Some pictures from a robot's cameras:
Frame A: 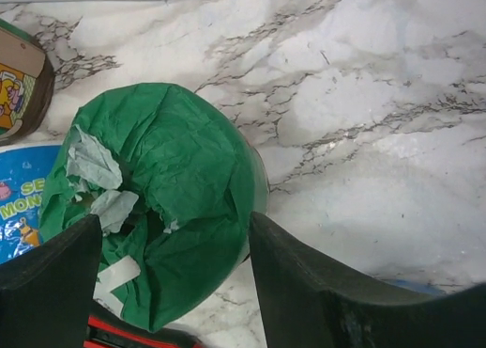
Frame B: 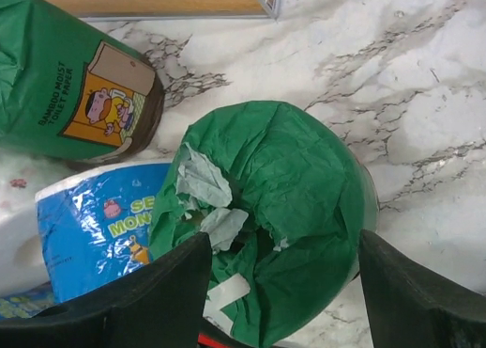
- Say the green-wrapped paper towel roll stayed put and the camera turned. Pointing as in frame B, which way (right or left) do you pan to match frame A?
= right
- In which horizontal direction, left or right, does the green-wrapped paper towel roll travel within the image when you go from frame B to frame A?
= left
